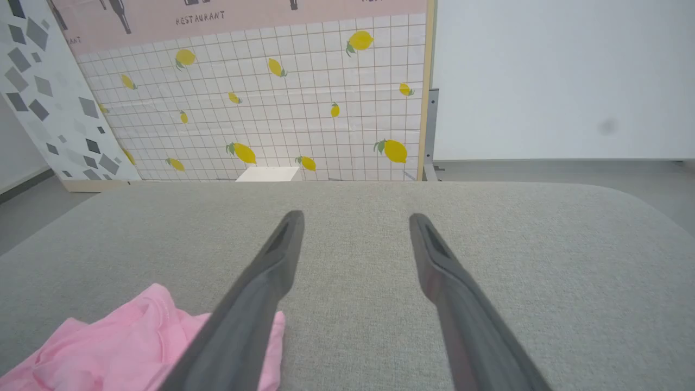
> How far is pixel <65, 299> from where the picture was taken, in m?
0.299 m, roughly.
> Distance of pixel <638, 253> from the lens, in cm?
28.8 cm.
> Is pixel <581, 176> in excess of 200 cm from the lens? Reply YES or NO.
NO.
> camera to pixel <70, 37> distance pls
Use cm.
83.3 cm.
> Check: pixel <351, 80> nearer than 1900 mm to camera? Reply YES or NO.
YES.
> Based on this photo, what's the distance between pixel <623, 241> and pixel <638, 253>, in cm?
Roughly 1.9 cm in a straight line.
